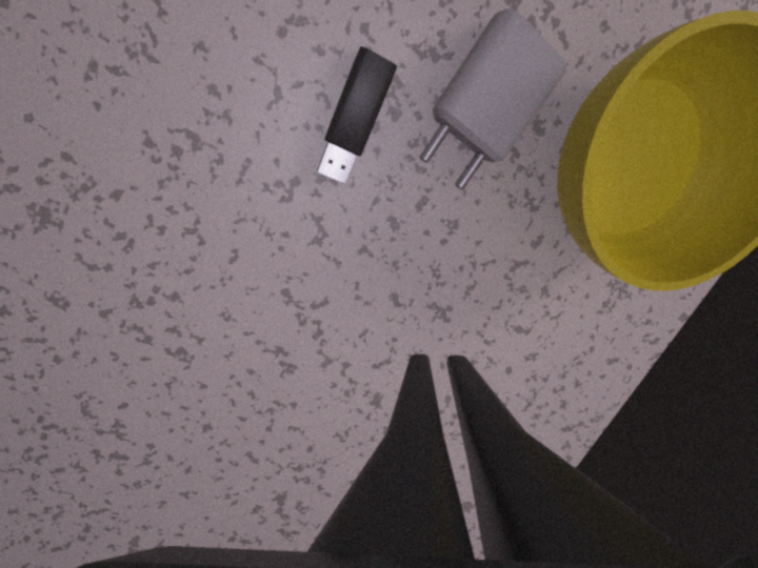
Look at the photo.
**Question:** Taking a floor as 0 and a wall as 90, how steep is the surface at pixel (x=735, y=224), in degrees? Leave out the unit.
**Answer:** 80

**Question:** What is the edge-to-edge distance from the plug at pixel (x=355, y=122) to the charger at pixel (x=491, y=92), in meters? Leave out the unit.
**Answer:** 0.018

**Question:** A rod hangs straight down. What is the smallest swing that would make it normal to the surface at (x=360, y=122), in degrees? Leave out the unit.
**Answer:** 0

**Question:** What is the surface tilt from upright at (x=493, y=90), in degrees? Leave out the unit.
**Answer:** 90

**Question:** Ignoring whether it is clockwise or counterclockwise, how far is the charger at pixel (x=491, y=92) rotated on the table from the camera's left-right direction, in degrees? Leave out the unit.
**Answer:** 55

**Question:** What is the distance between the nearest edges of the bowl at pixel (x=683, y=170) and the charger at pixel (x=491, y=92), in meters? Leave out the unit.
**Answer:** 0.012

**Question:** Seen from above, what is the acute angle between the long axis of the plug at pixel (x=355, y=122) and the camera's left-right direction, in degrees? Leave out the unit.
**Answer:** 66

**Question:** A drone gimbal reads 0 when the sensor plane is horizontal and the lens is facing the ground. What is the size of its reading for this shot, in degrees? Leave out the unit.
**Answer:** 23

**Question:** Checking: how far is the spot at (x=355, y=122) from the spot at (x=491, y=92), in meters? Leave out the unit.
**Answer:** 0.051

